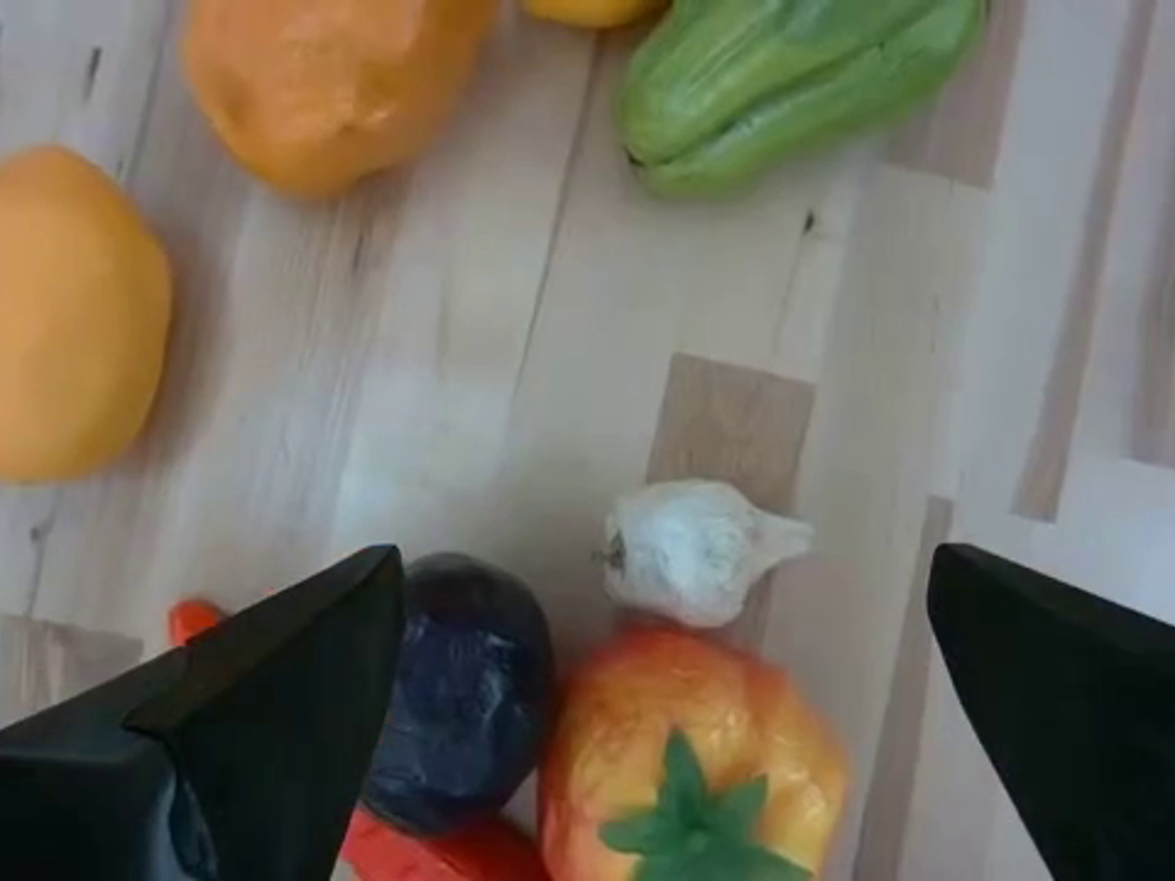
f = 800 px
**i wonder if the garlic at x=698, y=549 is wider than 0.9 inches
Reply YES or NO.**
YES

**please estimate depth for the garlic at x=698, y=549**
Maybe 7.9 inches.

